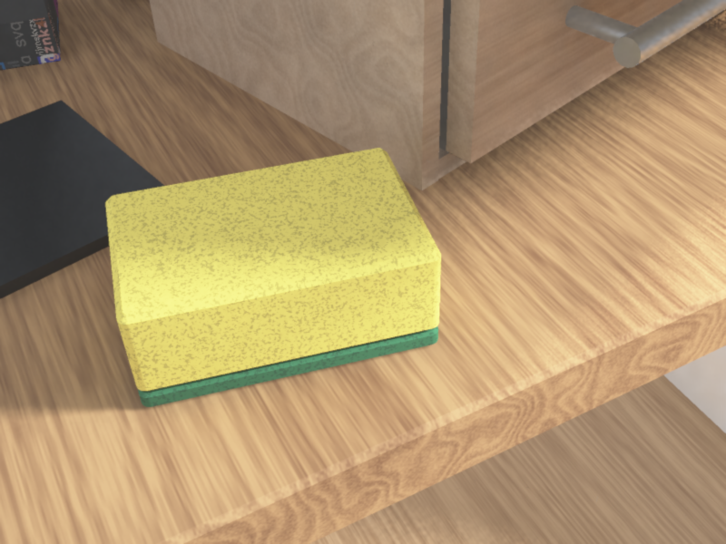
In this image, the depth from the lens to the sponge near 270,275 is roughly 246 mm.
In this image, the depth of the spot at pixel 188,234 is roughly 260 mm.
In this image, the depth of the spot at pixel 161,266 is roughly 250 mm.
